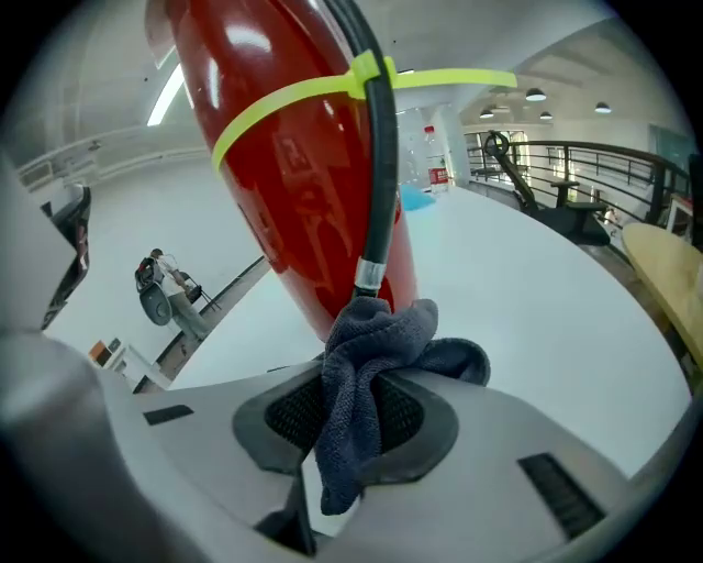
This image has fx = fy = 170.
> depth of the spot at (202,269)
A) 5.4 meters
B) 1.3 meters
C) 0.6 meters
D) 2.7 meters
D
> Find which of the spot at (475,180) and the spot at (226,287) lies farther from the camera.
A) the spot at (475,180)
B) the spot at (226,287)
A
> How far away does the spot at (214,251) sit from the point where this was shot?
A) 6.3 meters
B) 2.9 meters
B
